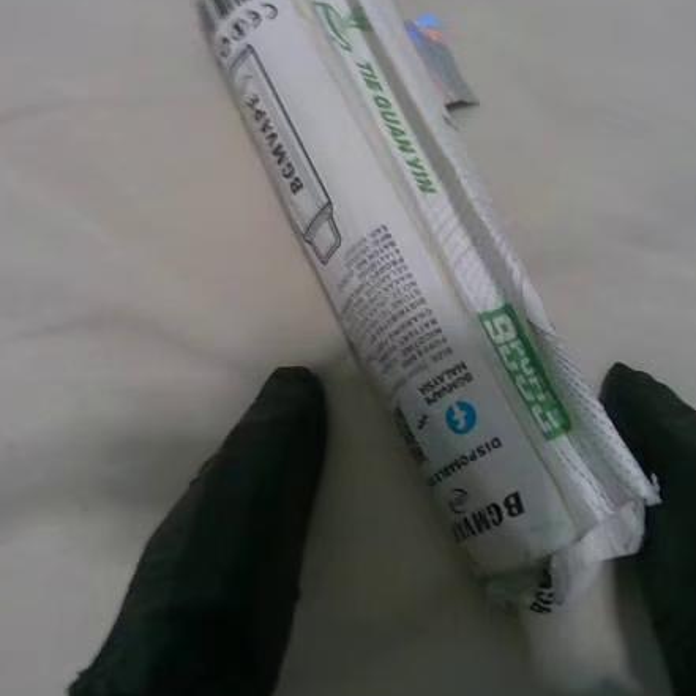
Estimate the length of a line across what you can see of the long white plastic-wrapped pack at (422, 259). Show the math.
Actual span ≈ 2.8 cm
Edges: (333, 308), (494, 221)
Span in the image = √((494 − 333)² + (308 − 221)²) = 183 px
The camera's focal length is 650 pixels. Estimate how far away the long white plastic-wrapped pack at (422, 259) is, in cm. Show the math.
Depth = focal length × actual span / span in the image = 650 × 2.8 / 183 = 9.9 cm
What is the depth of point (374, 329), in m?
0.097
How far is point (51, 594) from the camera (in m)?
0.085
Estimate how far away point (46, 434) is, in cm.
9.4
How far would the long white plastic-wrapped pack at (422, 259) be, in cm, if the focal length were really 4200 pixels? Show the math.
Depth = focal length × actual span / span in the image = 4200 × 2.8 / 183 = 64.3 cm
